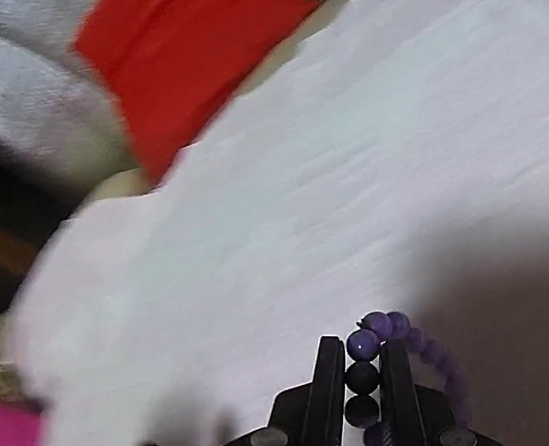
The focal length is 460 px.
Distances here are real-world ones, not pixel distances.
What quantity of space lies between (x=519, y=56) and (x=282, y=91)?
257 mm

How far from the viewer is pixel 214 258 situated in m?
0.381

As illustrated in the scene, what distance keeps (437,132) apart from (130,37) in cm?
69.9

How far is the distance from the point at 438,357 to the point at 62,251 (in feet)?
2.425

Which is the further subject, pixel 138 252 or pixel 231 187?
pixel 138 252

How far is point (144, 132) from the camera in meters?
0.788

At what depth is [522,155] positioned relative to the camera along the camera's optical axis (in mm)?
186

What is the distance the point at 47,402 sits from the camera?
2.515 ft

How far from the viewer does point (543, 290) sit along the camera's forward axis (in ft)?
0.496

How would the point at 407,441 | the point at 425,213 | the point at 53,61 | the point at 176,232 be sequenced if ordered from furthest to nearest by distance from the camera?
the point at 53,61 > the point at 176,232 > the point at 425,213 > the point at 407,441

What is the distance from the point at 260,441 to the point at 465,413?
0.106 m

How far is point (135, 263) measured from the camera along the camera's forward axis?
1.846 feet

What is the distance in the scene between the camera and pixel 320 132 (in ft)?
1.107

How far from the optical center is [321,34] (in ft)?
1.452

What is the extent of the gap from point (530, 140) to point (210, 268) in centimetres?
26.8

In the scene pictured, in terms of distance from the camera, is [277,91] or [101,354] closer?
[277,91]

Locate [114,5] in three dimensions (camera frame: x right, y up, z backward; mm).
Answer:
(-316, 403, -771)

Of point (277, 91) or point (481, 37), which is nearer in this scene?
point (481, 37)

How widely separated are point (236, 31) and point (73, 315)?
50.3 cm

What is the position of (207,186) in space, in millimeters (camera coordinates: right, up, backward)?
(-70, 38, -476)

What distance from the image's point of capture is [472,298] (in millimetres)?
176

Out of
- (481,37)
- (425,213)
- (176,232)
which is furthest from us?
(176,232)

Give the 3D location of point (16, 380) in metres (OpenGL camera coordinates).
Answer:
(-0.525, -0.300, -0.782)
